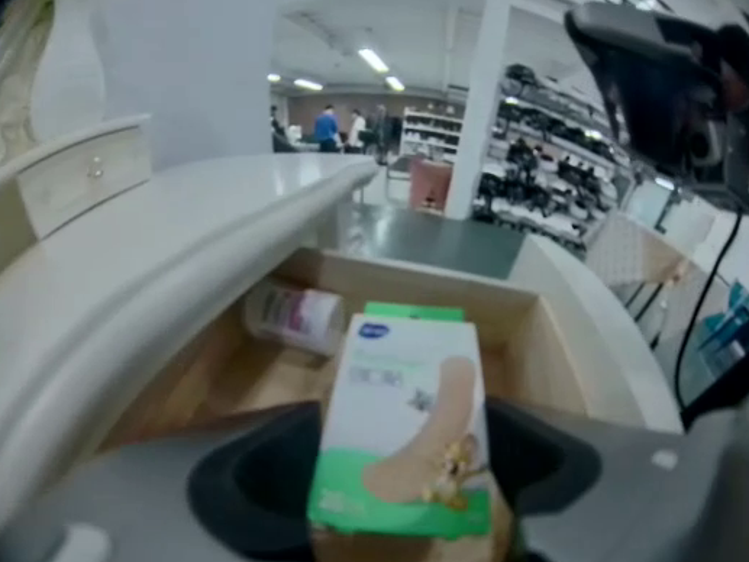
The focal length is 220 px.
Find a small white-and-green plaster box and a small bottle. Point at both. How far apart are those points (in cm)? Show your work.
Small white-and-green plaster box: at (402, 423), depth ≈ 7.8 cm
Small bottle: at (294, 317), depth ≈ 15.3 cm
Offset in the image plane ≈ 8.6 cm
Depth offset = 15.3 - 7.8 = 7.5 cm
Straight-line distance = √(offset in the image plane² + depth offset²) = √(8.6² + 7.5²) = 11.4 cm
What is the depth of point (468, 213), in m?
2.17
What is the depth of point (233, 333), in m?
0.17
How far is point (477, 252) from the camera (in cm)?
169.1
